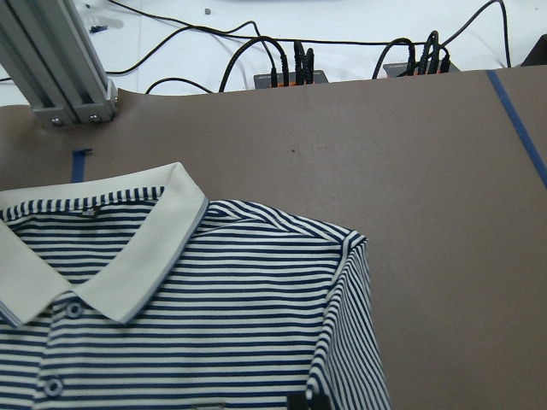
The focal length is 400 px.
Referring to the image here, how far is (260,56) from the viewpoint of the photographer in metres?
0.557

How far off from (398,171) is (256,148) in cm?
12.6

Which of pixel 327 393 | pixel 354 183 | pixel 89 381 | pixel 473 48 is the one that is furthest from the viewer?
pixel 473 48

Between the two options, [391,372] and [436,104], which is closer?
[391,372]

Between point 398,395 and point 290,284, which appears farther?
point 290,284

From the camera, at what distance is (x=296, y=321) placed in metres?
0.278

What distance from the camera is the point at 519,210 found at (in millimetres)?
327

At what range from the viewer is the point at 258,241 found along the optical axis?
1.007ft

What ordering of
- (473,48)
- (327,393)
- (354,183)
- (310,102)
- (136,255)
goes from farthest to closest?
(473,48) → (310,102) → (354,183) → (136,255) → (327,393)

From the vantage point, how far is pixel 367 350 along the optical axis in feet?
0.823

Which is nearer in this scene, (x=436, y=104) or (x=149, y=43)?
(x=436, y=104)

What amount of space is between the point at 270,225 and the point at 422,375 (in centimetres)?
15.0

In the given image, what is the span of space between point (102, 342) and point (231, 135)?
19.8 cm

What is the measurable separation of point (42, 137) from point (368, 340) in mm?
321

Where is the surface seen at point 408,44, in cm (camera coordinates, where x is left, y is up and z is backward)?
(-16.3, 19.4, -48.1)

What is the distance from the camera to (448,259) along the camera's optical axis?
1.001 ft

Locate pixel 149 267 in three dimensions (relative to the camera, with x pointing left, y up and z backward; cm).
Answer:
(9.2, -4.8, -29.3)

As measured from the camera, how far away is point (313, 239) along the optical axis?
0.305 m

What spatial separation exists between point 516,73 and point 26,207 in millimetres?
473

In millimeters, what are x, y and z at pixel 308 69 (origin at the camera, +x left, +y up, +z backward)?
(-41, 159, -469)

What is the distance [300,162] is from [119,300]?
182mm

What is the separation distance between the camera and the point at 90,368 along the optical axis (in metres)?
0.260

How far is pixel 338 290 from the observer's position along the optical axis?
10.52 inches
